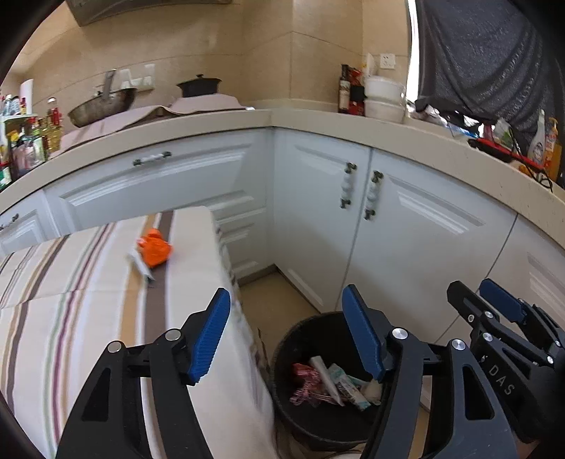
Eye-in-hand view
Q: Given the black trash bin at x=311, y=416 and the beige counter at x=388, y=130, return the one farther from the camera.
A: The beige counter.
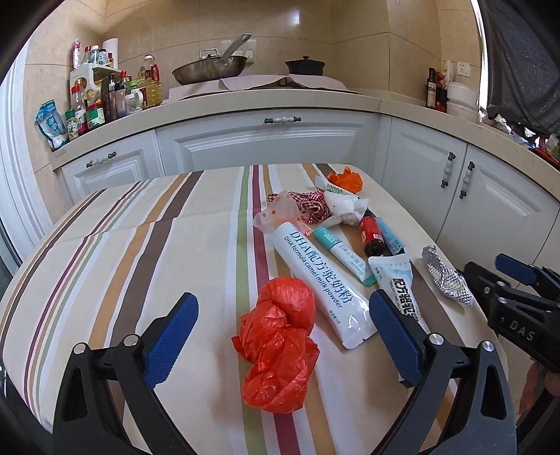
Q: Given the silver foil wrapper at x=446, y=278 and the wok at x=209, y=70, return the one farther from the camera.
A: The wok.
